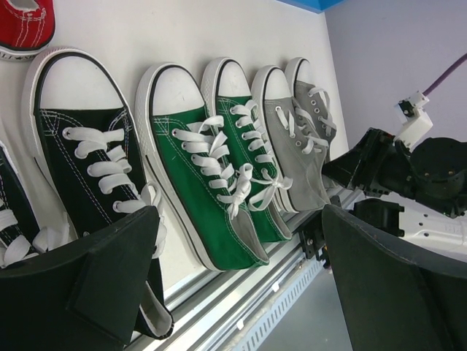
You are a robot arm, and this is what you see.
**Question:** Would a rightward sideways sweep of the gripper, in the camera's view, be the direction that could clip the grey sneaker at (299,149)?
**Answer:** Yes

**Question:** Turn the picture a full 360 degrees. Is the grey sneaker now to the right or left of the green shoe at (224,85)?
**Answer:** Right

